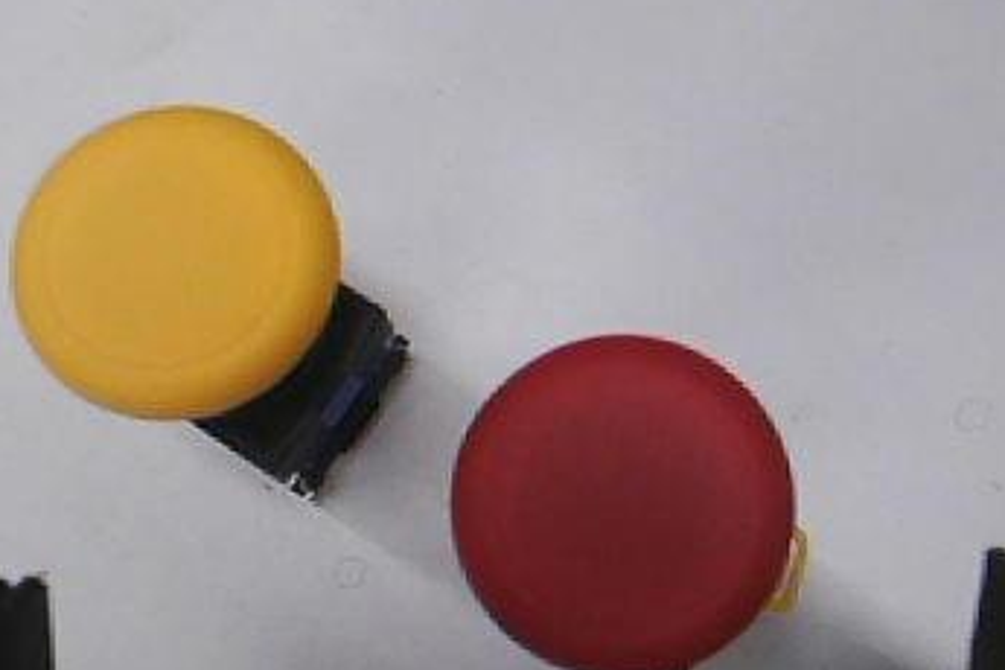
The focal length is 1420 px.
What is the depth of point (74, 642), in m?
0.231
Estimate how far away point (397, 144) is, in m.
0.249
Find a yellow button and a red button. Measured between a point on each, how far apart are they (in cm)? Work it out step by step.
Yellow button: pixel (179, 234), depth ≈ 16.9 cm
Red button: pixel (627, 517), depth ≈ 15.9 cm
Gap across the image ≈ 6.1 cm
Depth gap = 16.9 − 15.9 = 1.0 cm
Straight-line distance = √(gap across the image² + depth gap²) = √(6.1² + 1.0²) = 6.2 cm
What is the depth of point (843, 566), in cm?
23.0
